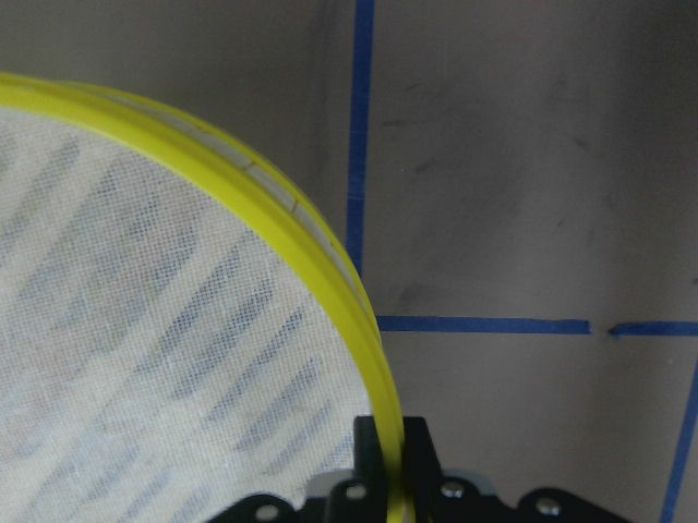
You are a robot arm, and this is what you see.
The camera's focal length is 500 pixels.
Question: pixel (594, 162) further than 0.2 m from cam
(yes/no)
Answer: yes

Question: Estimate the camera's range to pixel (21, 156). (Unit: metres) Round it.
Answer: Close to 0.14 m.

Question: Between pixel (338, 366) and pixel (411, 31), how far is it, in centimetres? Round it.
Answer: Approximately 19 cm.

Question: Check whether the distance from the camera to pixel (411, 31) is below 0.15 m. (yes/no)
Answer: no

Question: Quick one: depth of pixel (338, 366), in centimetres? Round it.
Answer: Approximately 16 cm.

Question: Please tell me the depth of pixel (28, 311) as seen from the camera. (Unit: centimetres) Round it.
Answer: About 15 cm.

